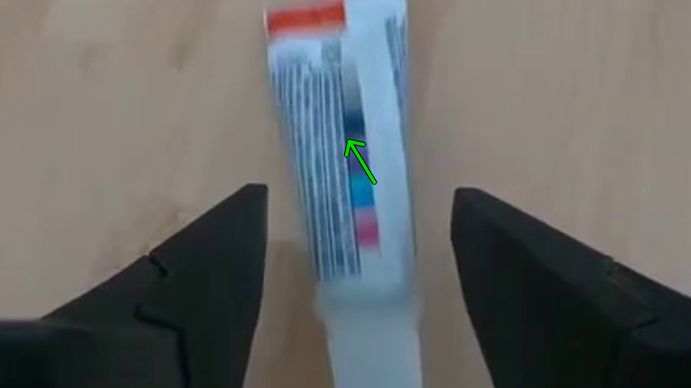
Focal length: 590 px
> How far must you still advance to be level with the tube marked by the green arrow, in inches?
Roughly 0.7 in ahead of the tips.
